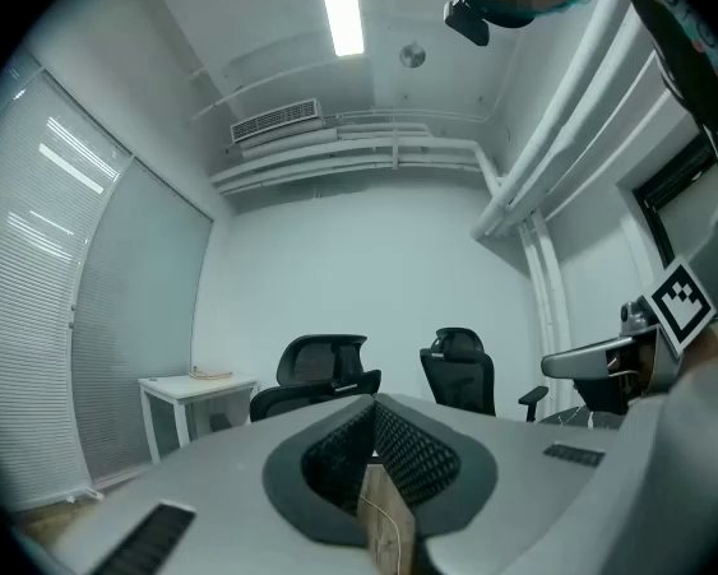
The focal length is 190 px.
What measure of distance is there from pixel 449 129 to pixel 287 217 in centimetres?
215.9

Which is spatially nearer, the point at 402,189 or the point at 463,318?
the point at 463,318

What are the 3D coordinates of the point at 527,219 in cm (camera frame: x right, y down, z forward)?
(142.0, -60.2, 126.4)

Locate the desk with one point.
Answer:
(193, 394)

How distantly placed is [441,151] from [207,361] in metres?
3.221

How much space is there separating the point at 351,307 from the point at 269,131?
1.817 meters

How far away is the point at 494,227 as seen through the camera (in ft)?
5.083

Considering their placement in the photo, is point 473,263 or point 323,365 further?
point 473,263

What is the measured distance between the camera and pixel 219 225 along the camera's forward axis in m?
1.942

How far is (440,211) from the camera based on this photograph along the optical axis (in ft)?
5.956

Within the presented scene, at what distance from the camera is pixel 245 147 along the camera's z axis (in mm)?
1555

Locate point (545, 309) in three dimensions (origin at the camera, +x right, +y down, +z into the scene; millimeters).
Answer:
(1426, 150, 1100)

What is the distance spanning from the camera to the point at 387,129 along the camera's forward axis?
61.15 inches

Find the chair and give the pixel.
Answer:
(322, 371)

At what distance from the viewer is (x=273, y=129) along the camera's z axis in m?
1.442

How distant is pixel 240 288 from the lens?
1868 mm

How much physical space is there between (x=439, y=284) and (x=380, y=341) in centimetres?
71.0

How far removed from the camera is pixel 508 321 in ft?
4.663

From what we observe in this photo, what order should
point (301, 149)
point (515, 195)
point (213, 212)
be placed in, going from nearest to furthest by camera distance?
point (515, 195) → point (301, 149) → point (213, 212)
